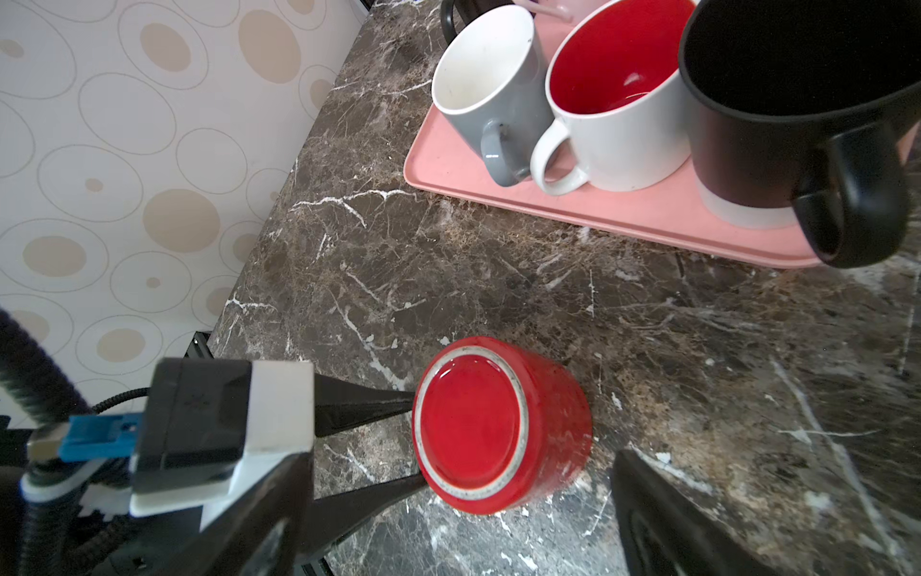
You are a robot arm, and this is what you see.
left-right and up-down from the tool axis to the pink tray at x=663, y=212 = right: 14.3cm; up: 2.9cm
the red mug at x=500, y=411 sideways correction = right: 2.1cm
the red mug at x=500, y=411 camera distance = 15.4cm
